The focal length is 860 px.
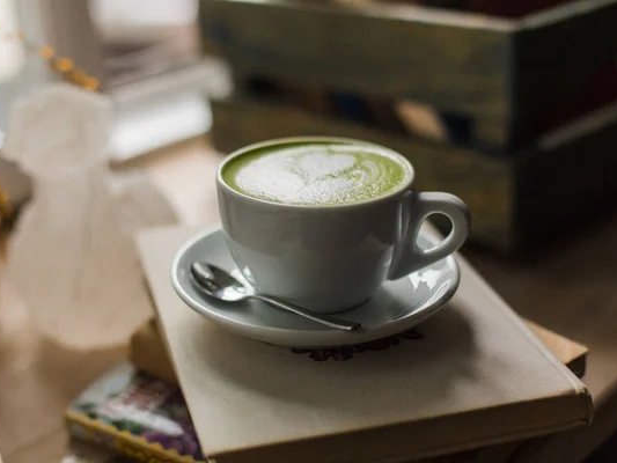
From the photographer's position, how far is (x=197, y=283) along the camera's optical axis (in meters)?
0.55

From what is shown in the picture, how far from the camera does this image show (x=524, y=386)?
0.49 meters

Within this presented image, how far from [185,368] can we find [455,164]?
0.39 metres

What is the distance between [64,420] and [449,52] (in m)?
0.46

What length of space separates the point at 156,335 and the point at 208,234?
0.26 feet

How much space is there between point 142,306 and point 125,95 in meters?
0.54

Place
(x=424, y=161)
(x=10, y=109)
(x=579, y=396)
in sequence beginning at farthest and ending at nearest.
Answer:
(x=424, y=161) > (x=10, y=109) > (x=579, y=396)

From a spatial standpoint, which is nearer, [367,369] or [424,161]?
[367,369]

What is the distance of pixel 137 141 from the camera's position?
1.12m

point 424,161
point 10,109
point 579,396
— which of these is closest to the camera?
point 579,396

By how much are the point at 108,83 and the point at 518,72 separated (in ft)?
1.72

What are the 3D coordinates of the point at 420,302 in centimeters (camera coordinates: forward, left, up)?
(54, -7, -4)

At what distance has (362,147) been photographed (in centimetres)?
58

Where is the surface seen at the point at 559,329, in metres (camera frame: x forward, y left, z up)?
(0.71, -0.21, -0.08)

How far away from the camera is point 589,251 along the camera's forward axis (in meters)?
0.83

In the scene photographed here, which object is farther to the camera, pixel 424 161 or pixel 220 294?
pixel 424 161

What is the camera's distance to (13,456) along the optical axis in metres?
0.58

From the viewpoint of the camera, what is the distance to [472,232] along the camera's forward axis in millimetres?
816

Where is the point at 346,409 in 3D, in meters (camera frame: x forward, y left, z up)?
(0.47, -0.02, -0.10)

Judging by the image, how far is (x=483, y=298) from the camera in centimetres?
59

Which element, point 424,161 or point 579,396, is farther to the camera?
point 424,161

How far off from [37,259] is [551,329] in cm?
43

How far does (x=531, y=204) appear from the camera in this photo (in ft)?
2.58
